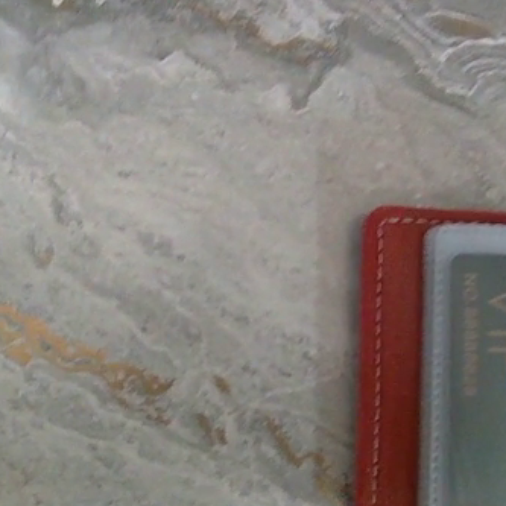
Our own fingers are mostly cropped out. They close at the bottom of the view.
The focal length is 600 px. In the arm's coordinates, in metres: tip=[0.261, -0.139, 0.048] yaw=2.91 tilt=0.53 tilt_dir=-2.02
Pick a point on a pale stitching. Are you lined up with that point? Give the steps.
Pale stitching: pixel (389, 221)
Where the gripper would land: (235, 447)
Gap right in the image ≈ 0.032 m
Gap up in the image ≈ 0.048 m
Image right, in the arm's axes = (cos(yaw), sin(yaw)) = (cos(2.91), sin(2.91)) = (-0.973, 0.230)
Image up, in the arm's axes = (-sin(yaw), cos(yaw)) = (-0.230, -0.973)
Move = gap right · image right + gap up · image up = 0.032 · (-0.973, 0.230) + 0.048 · (-0.230, -0.973) = (-0.042, -0.039) m
Goal = tip + move = (0.261, -0.139) + (-0.042, -0.039) = (0.219, -0.178) m
Length of the move = √((-0.042)² + (-0.039)²) = 0.057 m
Lined up (within 0.02 m)? 0.057 ≥ 0.02, so no
